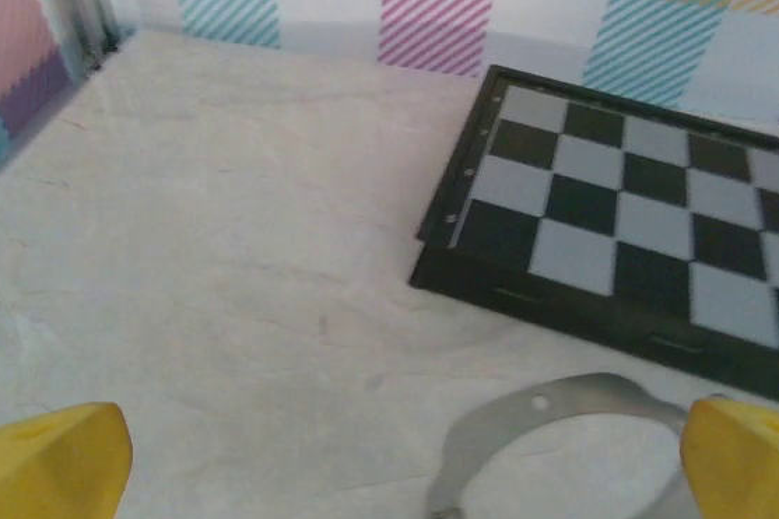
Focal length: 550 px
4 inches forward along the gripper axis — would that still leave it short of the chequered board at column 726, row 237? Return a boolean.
True
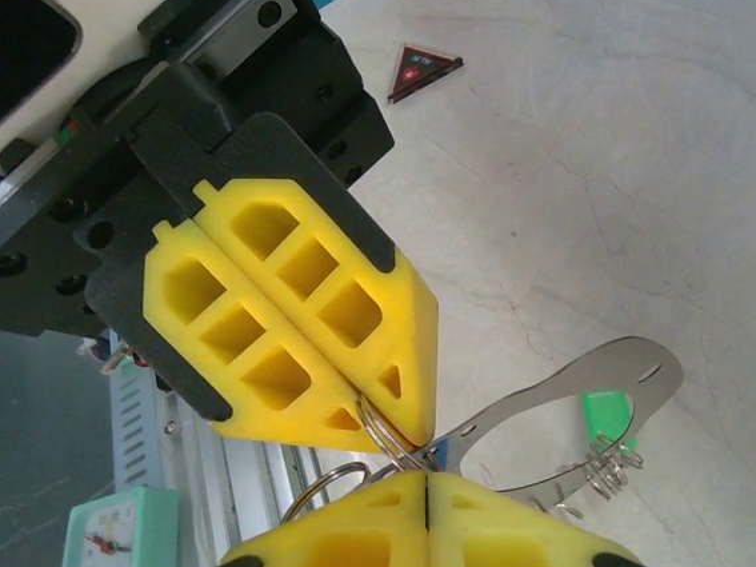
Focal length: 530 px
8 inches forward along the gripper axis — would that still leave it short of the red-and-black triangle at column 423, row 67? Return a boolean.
True
